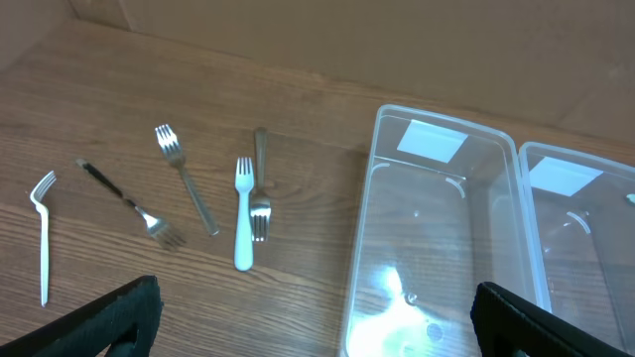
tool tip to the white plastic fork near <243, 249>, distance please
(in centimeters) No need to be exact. About 32 cm.
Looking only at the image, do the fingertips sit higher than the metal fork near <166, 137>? No.
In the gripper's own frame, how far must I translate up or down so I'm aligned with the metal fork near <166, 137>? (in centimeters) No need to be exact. Shift 8 cm down.
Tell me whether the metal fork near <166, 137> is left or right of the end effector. I'm going with left.
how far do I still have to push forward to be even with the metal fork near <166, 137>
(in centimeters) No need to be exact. Roughly 37 cm.
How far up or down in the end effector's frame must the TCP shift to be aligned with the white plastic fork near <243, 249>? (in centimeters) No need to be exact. Move the gripper 18 cm down.
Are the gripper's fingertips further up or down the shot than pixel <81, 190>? The gripper's fingertips are further down in the shot.
